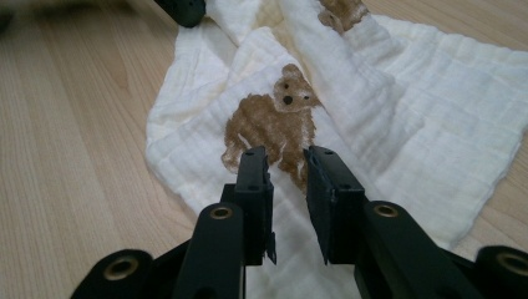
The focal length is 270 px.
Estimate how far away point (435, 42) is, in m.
0.186
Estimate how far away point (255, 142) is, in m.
0.138
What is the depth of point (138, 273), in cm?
5.4
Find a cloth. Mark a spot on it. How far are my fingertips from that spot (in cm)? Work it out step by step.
Where the fingertips would meet: pixel (284, 165), depth ≈ 11.2 cm
Cloth: pixel (298, 74), depth ≈ 15.4 cm
Forward = object depth − fingertip depth = 15.4 − 11.2 = 4.2 cm
Right of the fingertips ≈ 1.1 cm
Down from the fingertips ≈ -4.9 cm
Total distance = √(forward² + right² + down²) = √(4.2² + 1.1² + (-4.9)²) = 6.5 cm
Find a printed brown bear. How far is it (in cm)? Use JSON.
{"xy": [270, 122], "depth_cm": 13.5}
